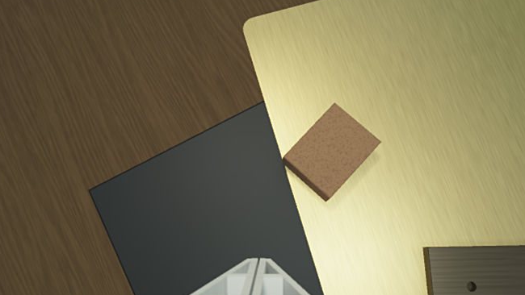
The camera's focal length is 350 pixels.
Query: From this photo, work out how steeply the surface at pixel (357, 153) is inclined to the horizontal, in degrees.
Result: 0
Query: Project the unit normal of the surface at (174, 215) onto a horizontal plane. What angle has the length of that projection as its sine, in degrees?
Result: 0
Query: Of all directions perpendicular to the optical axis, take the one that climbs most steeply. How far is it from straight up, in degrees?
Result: 74
